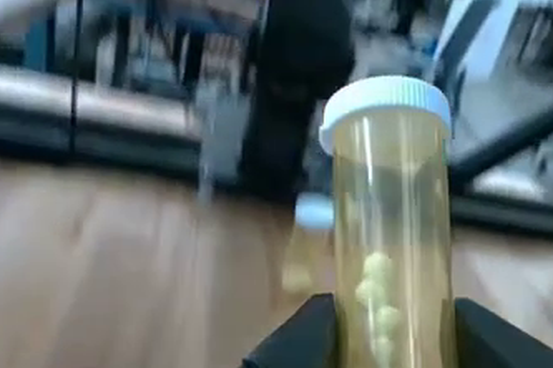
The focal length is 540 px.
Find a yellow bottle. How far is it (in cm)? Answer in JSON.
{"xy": [392, 251], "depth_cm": 10.6}
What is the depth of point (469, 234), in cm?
50.9
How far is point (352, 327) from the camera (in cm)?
10.3
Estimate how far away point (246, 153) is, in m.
0.455
